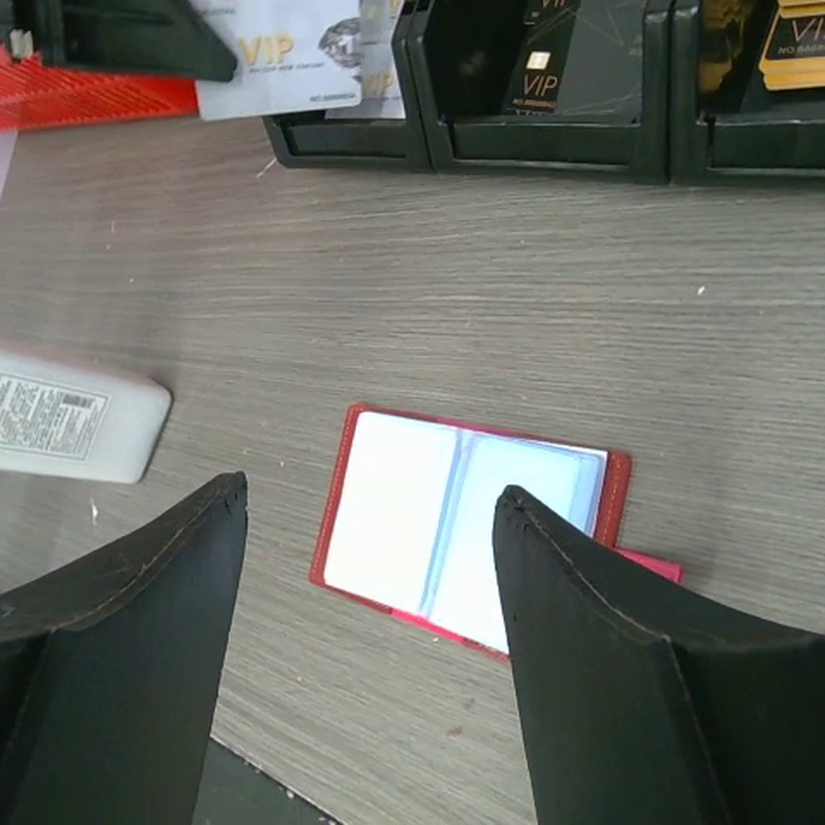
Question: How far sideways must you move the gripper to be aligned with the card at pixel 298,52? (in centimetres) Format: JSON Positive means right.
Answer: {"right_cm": -3.9}

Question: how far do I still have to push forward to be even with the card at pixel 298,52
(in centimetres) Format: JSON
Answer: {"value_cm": 27.0}

